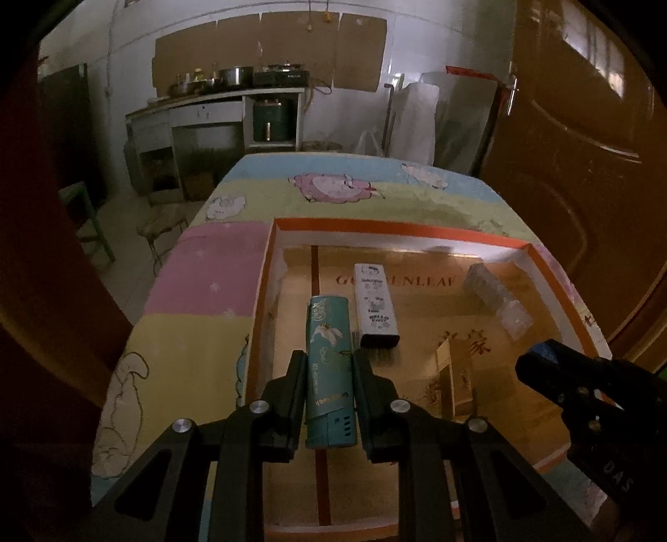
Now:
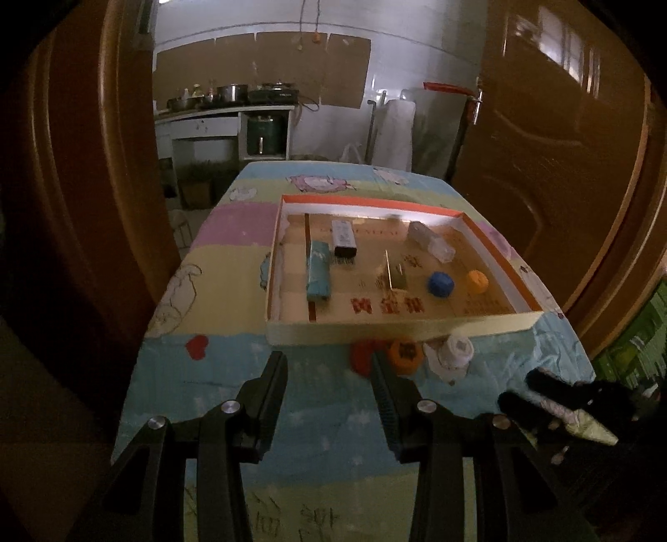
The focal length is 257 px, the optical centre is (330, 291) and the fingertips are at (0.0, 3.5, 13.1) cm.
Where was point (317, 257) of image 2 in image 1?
[326, 342]
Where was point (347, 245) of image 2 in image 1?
[384, 329]
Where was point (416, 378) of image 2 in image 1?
out of view
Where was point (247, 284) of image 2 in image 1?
[214, 401]
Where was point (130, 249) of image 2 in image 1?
[35, 360]
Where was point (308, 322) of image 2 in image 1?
[318, 527]
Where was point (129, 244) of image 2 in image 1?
[31, 354]
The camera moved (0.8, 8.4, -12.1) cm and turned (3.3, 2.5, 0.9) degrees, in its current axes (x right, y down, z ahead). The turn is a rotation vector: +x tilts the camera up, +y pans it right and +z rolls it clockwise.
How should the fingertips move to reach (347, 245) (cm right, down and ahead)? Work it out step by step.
In image 1: (384, 329)
Lens distortion: small
Without the rotation = (384, 329) rotated by (-3.3, -2.5, -0.9) degrees = (374, 343)
Shift in y = 343 - 245 = 98 px
Pixels from centre = 343 - 291 = 52 px
Depth = (focal length × move down - pixels from centre × move ahead) / shift = (257 × 8.4 - 52 × (-12.1)) / 98 = (2158.8 - (-629.2)) / 98 = 2788 / 98 = 28.4 cm
Right of the camera = (x - centre x) × depth / focal length = (347 - 330) × 28.4 / 257 = 1.9 cm
Down from the camera = (y - centre y) × depth / focal length = (245 - 291) × 28.4 / 257 = -5.1 cm
From the fingertips = (right, down, depth) - fingertips = (1.9, -5.1, 28.4) - (0.0, 3.5, 13.1) = (1.9, -8.6, 15.3) cm
Between the fingers? no
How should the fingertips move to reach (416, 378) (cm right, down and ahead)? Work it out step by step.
In image 1: out of view, so can't triangulate
Depth ≈ 19.2 cm
Right of the camera ≈ 6.9 cm
Down from the camera ≈ 7.1 cm
From the fingertips = (right, down, depth) - fingertips = (6.9, 7.1, 19.2) - (0.0, 3.5, 13.1) = (6.9, 3.6, 6.1) cm
Between the fingers? no
